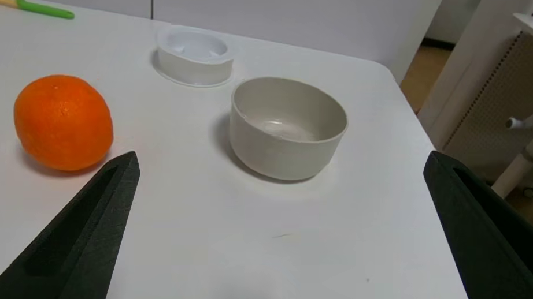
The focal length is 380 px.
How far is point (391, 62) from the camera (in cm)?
65.9
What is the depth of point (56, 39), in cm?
49.7
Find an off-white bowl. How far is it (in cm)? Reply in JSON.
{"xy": [287, 118], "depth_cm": 42.5}
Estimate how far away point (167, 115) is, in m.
0.41
